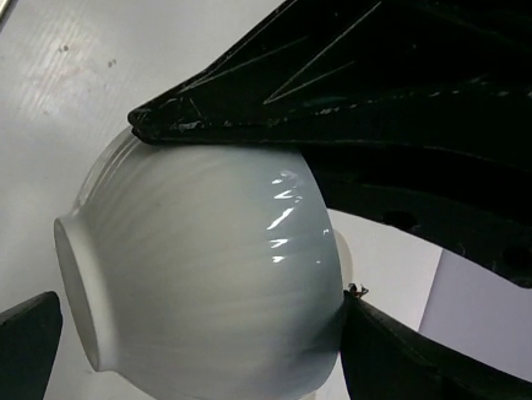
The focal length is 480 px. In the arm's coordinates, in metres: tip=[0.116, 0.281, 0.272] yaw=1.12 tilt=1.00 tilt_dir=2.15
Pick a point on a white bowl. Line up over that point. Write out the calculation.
White bowl: at (199, 263)
Spot straight below the gripper: (195, 304)
Gap right in the picture ~ -0.013 m
Gap up in the picture ~ 0.016 m
Picture right, in the arm's axes = (cos(yaw), sin(yaw)) = (cos(1.12), sin(1.12)) = (0.436, 0.900)
Picture up, in the arm's axes = (-sin(yaw), cos(yaw)) = (-0.900, 0.436)
Move = gap right * picture right + gap up * picture up = -0.013 * (0.436, 0.900) + 0.016 * (-0.900, 0.436) = (-0.020, -0.005) m
Goal = tip + move = (0.116, 0.281) + (-0.020, -0.005) = (0.096, 0.276) m
Length of the move = sqrt((-0.020)**2 + (-0.005)**2) = 0.021 m
Lined up to begin with (within 0.02 m)? 0.021 >= 0.02, so no
